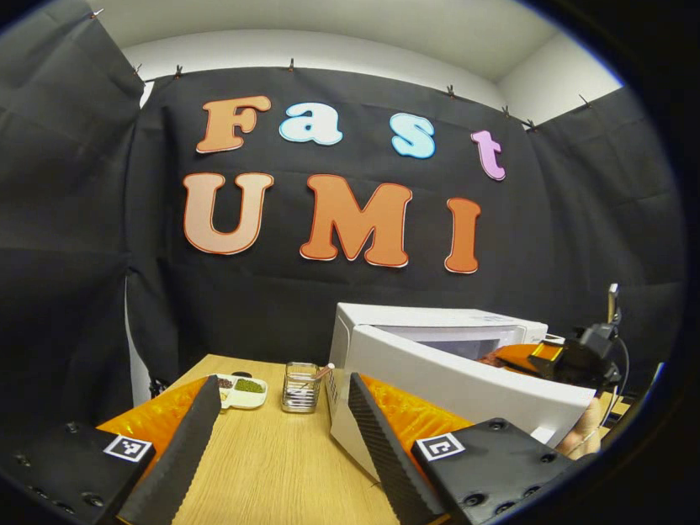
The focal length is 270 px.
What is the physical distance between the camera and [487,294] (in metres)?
0.980

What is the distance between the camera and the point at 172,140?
0.740 m

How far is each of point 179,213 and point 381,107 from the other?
913 mm

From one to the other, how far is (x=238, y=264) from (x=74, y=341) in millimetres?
588

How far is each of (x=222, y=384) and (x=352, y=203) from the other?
0.714 metres

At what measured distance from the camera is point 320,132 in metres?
0.878

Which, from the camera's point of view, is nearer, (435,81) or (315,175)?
(315,175)

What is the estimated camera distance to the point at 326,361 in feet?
2.788

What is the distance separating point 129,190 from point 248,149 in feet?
1.493

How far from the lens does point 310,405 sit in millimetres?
489

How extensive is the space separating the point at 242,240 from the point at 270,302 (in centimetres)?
24.1

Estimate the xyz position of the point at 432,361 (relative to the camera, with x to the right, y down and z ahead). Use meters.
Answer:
(0.096, 0.118, 0.267)

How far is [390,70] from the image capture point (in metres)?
1.014

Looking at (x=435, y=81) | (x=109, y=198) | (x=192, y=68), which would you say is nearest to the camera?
(x=109, y=198)

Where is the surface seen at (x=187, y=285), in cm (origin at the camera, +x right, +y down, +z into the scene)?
(-52.0, 8.8, 75.1)

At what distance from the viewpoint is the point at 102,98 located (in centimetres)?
42.8

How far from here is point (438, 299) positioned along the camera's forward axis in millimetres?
932

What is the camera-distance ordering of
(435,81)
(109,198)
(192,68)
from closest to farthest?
(109,198) → (192,68) → (435,81)

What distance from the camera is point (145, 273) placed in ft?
2.338

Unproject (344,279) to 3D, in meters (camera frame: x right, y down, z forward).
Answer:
(-0.016, 0.062, 0.860)

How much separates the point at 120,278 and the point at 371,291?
2.735 ft

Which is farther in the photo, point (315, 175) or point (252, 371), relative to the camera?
point (315, 175)

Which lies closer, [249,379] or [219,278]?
[249,379]
